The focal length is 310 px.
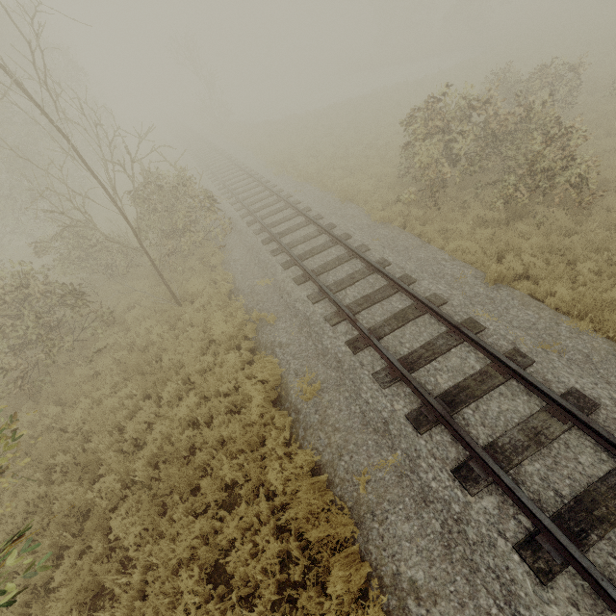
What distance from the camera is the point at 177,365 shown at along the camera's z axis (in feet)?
28.0

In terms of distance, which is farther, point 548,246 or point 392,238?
point 392,238

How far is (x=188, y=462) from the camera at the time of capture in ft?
21.4

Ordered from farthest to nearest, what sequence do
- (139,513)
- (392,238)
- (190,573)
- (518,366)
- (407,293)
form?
1. (392,238)
2. (407,293)
3. (139,513)
4. (518,366)
5. (190,573)

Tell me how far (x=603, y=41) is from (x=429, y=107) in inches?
867

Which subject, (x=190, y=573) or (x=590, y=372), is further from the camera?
(x=590, y=372)

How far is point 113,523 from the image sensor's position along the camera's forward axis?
18.0ft

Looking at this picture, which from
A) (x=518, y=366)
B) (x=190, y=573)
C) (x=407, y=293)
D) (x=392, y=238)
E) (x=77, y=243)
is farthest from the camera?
(x=77, y=243)

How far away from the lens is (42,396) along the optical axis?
8.38 metres

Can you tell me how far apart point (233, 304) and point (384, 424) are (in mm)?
5755

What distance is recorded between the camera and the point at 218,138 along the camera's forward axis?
29766 mm

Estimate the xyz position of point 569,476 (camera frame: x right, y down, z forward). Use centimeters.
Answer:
(357, 231, 421)

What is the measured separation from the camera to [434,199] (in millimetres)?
10227

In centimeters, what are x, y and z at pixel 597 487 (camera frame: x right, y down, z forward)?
(377, 234, 401)

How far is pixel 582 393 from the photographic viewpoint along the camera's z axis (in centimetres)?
488

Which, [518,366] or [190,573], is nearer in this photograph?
[190,573]

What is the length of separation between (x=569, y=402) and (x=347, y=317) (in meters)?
4.23

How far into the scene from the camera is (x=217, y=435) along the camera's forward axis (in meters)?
6.46

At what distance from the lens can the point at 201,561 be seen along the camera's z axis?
4.96 m

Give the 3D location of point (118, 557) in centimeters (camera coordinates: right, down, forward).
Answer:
(-336, 443, 547)

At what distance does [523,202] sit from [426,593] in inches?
387
